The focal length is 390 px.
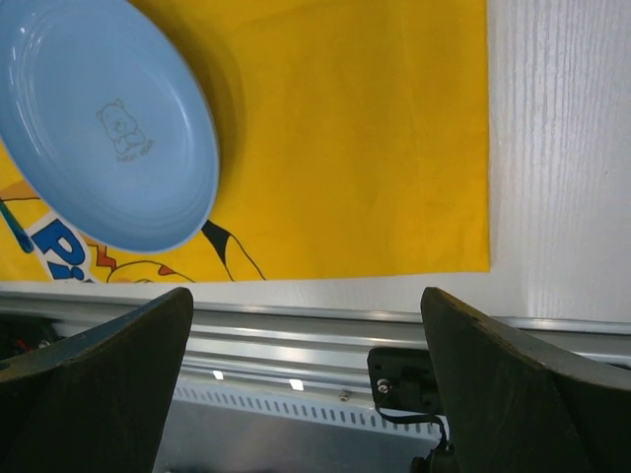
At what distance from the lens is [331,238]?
0.30 metres

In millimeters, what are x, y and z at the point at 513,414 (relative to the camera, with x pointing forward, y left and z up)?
(82, -43, -38)

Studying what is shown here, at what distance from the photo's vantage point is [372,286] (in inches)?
12.29

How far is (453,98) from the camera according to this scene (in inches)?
8.78

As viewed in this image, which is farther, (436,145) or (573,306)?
(573,306)

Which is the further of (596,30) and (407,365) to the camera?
(407,365)

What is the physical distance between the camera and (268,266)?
12.99 inches

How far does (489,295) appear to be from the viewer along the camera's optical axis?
0.28m

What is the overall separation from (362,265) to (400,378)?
120 mm

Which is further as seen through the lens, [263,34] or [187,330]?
[263,34]

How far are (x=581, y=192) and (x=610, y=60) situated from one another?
73mm

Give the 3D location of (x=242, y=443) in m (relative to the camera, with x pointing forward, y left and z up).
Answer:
(0.493, 0.094, -0.262)

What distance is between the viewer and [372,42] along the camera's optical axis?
22.0cm

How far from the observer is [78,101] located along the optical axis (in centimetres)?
29.7

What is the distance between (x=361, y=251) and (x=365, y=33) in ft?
0.48

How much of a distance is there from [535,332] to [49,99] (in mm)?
419

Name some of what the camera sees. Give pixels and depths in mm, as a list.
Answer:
- plate [108, 128]: 302 mm
- rail [297, 335]: 365 mm

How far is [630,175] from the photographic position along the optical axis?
21.8 centimetres
